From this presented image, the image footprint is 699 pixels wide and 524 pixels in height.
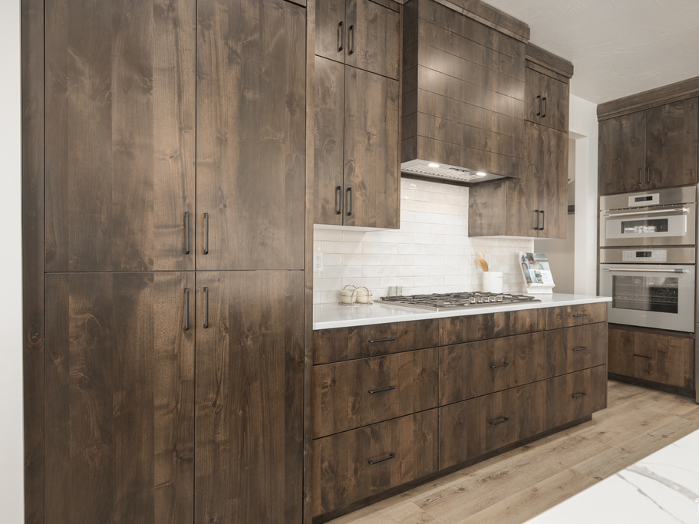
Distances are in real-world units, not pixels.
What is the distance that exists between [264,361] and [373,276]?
128cm

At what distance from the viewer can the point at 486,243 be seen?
3557 millimetres

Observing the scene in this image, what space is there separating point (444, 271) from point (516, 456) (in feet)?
4.36

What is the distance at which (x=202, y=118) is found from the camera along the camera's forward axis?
1.58 meters

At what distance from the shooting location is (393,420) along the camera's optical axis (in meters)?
2.15

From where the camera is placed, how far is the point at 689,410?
3.64m

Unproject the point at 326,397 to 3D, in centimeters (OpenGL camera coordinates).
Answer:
(-11, -62, -193)

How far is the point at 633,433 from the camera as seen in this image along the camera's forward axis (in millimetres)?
3117

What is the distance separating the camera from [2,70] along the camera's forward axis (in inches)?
49.8

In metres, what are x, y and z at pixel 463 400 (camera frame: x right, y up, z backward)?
(0.65, -0.79, -2.43)

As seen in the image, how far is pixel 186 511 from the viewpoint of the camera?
5.13ft

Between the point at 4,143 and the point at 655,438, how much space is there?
401cm

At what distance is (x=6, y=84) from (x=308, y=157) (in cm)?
105

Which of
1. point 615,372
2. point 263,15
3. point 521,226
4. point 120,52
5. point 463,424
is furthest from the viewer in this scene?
point 615,372

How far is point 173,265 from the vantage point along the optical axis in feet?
5.00

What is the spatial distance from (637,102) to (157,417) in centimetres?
485

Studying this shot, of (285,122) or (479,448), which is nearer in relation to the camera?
(285,122)

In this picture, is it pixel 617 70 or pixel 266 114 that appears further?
pixel 617 70

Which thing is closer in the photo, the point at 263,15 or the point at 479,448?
the point at 263,15

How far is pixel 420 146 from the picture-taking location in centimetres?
250

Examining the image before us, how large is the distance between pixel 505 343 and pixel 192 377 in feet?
6.19

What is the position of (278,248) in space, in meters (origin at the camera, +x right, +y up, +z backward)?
(-0.30, 0.06, -1.76)

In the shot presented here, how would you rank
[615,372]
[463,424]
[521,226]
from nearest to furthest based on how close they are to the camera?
[463,424], [521,226], [615,372]
